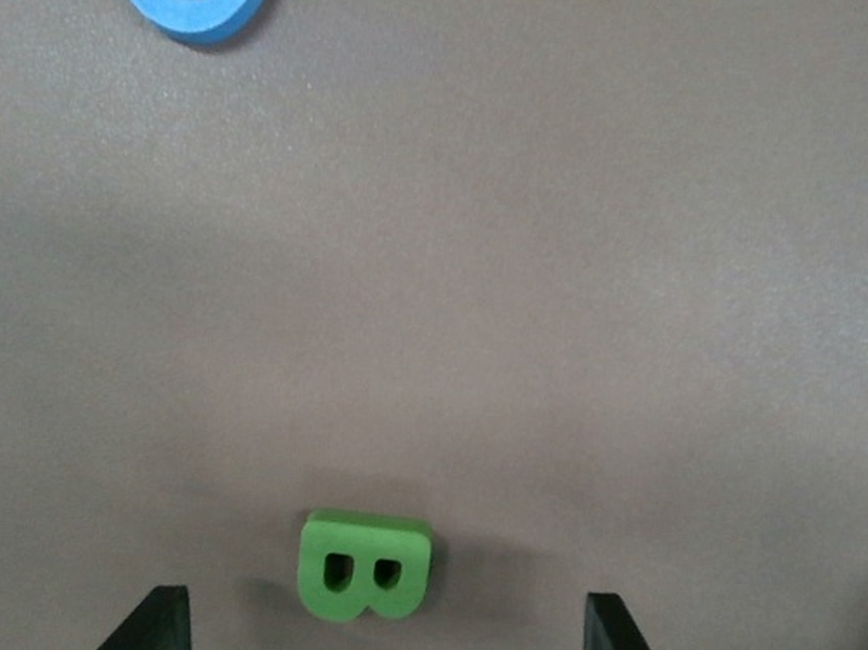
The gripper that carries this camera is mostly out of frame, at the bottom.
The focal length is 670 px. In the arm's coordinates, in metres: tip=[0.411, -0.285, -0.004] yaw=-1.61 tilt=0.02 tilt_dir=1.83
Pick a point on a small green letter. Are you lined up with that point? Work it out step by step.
Small green letter: pixel (362, 560)
Where the gripper would land: (389, 620)
Offset right in the picture ~ -0.005 m
Offset up in the picture ~ 0.020 m
Picture right, in the arm's axes = (cos(yaw), sin(yaw)) = (cos(-1.61), sin(-1.61)) = (-0.039, -0.999)
Picture up, in the arm's axes = (-sin(yaw), cos(yaw)) = (0.999, -0.039)
Move = offset right * picture right + offset up * picture up = -0.005 * (-0.039, -0.999) + 0.020 * (0.999, -0.039) = (0.020, 0.004) m
Goal = tip + move = (0.411, -0.285) + (0.020, 0.004) = (0.431, -0.281) m
Distance to move = sqrt(0.020**2 + 0.004**2) = 0.02040 m
Lined up (within 0.02 m)? 0.02040 >= 0.02, so no
